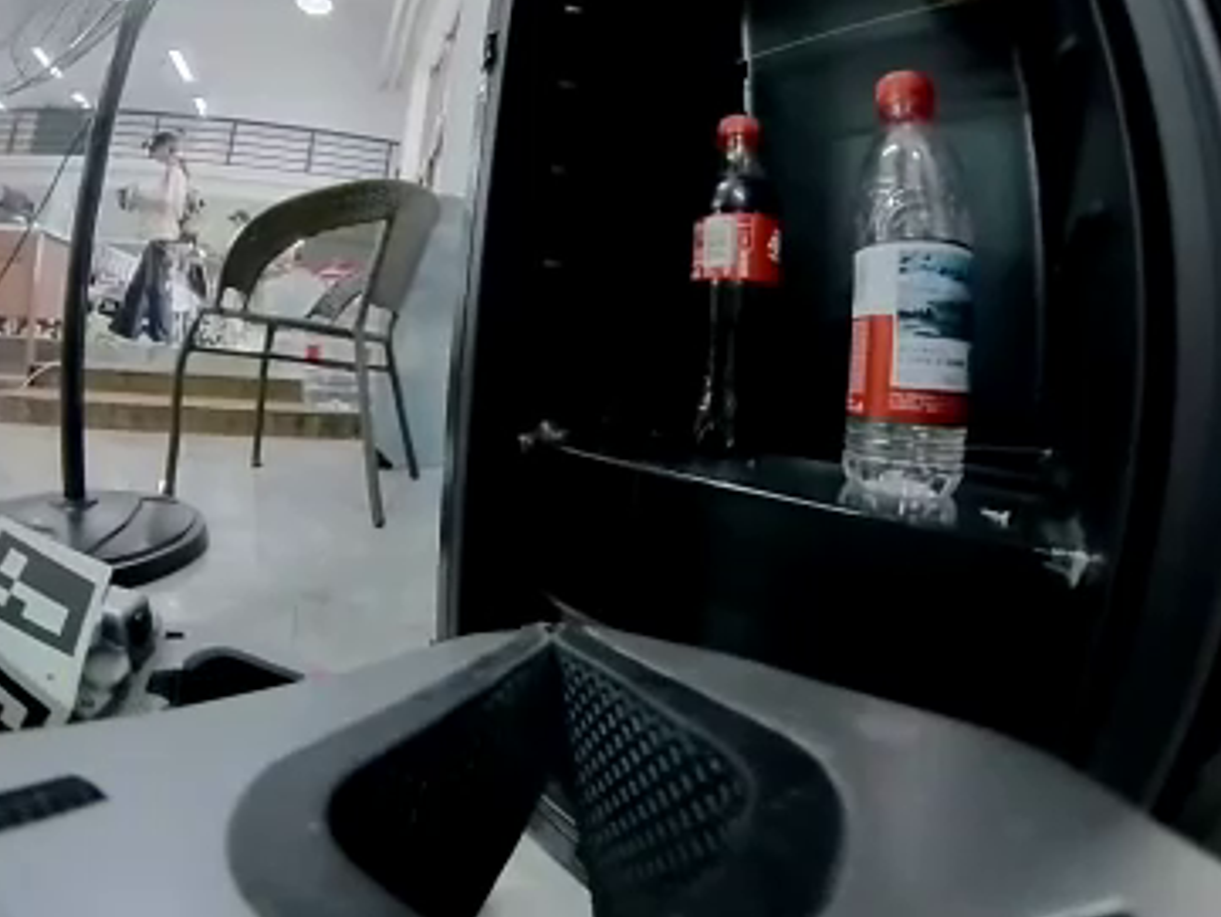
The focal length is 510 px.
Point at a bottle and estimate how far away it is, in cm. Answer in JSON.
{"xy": [904, 448], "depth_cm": 22.8}
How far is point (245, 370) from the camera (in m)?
1.949
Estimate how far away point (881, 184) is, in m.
0.242
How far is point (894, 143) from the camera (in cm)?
23.7
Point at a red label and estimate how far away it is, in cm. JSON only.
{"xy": [732, 248], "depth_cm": 33.0}
